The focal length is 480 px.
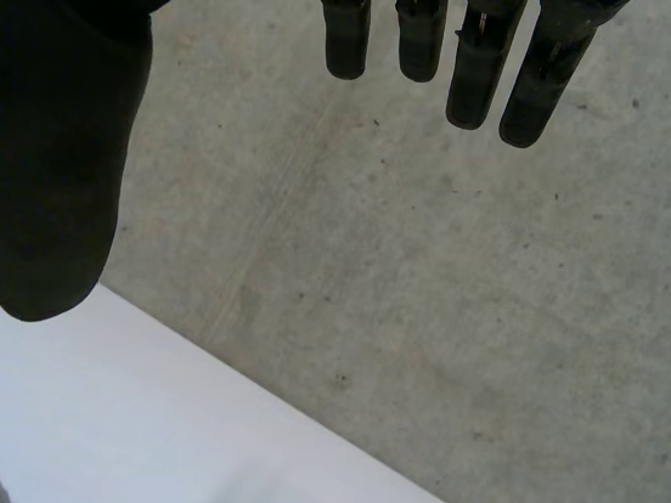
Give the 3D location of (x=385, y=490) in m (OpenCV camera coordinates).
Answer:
(0.066, 0.311, 0.626)

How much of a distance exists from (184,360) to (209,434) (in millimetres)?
162

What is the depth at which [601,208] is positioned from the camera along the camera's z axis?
0.628 meters

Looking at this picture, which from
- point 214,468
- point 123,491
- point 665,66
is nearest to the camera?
point 123,491

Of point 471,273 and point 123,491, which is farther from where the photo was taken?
point 471,273

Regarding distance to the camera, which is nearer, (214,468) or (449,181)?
(214,468)

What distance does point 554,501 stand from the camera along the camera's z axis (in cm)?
65.2

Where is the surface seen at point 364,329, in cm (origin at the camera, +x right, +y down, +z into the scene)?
(4.1, 11.3, 69.5)

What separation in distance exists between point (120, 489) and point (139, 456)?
1.86 inches

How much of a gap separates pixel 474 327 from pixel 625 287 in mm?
198

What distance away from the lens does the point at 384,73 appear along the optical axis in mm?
676

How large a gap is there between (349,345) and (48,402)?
0.386 metres

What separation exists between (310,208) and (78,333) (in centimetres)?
35.0

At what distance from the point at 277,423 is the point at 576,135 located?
0.551 meters

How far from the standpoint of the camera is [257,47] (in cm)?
71.1

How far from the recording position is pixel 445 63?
65.6 centimetres

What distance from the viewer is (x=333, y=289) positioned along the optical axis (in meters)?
0.702

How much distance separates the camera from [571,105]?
2.064ft

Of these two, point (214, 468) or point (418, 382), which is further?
point (418, 382)

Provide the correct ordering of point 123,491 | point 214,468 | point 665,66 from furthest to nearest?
point 665,66 > point 214,468 > point 123,491

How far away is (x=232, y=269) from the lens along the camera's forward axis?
2.399ft

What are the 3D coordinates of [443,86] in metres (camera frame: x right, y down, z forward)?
(0.149, -0.228, 0.661)

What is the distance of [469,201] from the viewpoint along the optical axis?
66.0 centimetres
